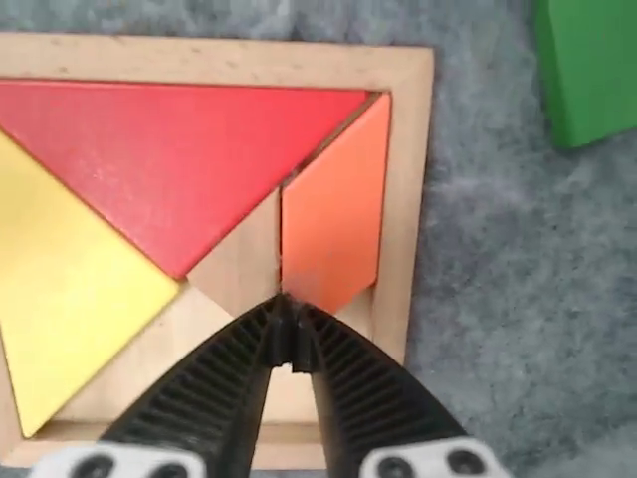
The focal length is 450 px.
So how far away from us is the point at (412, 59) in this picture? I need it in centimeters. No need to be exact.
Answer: 11
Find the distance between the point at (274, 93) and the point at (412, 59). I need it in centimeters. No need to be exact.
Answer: 3
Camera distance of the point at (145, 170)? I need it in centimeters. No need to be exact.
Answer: 12
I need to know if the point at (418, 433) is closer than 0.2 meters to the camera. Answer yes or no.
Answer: Yes
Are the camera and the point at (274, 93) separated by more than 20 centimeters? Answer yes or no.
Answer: No
